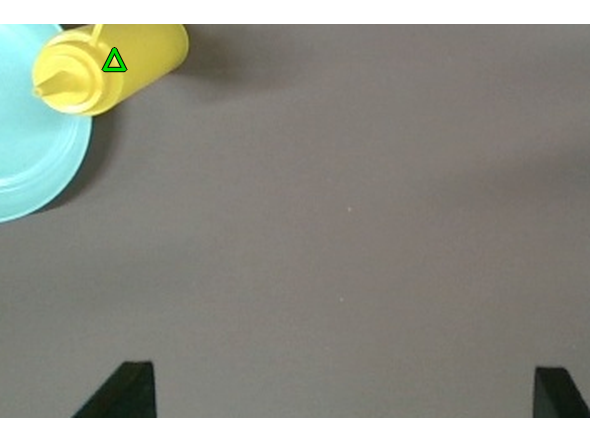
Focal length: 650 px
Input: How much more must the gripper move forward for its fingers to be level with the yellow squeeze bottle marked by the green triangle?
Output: 19.9 centimetres
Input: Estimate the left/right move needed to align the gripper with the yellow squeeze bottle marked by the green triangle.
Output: 13.9 centimetres to the left
